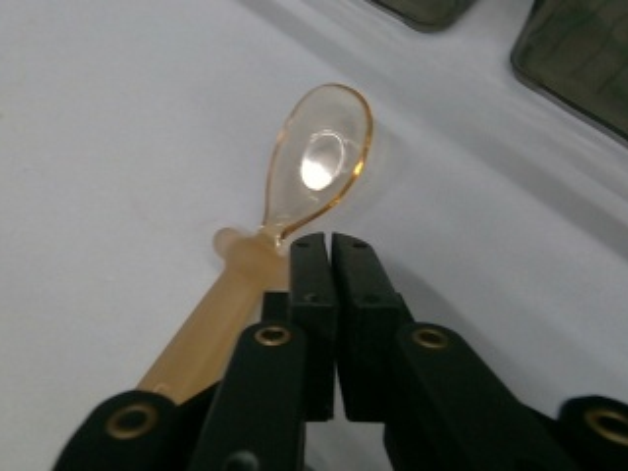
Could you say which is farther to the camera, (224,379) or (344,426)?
(344,426)

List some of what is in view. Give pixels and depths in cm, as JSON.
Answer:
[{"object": "amber spoon", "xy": [314, 163], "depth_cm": 13.3}]

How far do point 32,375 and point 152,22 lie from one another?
0.133 meters

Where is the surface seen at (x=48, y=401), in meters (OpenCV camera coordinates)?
(-0.074, 0.046, 0.112)

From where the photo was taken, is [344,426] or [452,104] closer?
[344,426]

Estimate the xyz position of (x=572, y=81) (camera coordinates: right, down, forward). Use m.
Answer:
(0.073, -0.044, 0.127)

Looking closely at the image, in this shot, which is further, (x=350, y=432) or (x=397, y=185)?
(x=397, y=185)

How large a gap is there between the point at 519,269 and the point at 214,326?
3.20 inches

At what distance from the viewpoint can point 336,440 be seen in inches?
4.11

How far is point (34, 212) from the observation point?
13.4 centimetres

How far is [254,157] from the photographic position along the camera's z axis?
0.136 m

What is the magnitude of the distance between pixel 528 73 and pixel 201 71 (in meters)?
0.108

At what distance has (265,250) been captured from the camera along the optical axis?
0.103 meters

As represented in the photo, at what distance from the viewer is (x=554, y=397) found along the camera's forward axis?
4.17 inches

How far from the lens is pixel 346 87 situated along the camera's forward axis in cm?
14.3

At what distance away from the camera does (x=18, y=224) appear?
0.437ft

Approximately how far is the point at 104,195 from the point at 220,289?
0.054 meters

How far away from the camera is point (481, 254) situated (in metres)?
0.120
